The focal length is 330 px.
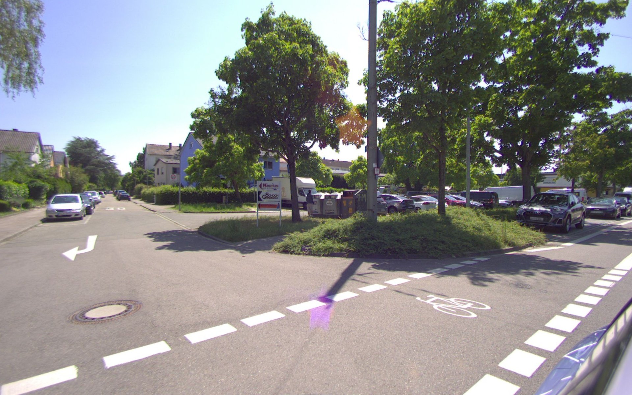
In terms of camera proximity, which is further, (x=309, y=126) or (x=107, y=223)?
(x=309, y=126)

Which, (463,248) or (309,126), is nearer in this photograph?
(463,248)

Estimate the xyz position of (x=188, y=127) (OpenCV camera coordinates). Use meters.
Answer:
(-5.34, -2.76, 14.11)

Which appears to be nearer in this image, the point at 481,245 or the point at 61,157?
the point at 481,245

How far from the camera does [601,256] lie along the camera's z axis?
8.17 m

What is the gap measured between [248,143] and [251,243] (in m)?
9.74

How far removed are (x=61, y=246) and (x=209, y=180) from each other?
1981 centimetres

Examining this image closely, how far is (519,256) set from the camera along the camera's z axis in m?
8.12

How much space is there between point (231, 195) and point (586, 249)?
112 feet

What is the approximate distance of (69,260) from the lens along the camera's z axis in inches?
298

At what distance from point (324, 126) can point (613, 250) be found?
40.7 feet

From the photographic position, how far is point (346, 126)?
53.4 feet

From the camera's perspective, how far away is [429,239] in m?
8.75

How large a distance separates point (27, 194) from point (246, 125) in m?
21.5

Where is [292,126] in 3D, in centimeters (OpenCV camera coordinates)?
(-96, -328, 1649)

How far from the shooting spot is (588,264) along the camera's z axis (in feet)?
23.6

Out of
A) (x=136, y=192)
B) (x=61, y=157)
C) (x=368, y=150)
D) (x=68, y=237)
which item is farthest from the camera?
(x=61, y=157)

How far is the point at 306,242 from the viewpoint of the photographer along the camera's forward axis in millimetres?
9004

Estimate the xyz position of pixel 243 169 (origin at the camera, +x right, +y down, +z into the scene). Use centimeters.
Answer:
(-628, -212, 2984)

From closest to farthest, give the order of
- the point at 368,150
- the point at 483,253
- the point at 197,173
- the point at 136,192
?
the point at 483,253
the point at 368,150
the point at 197,173
the point at 136,192

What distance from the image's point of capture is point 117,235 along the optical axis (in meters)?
11.8

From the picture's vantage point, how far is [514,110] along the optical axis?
66.3 ft

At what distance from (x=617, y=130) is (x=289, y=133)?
107ft
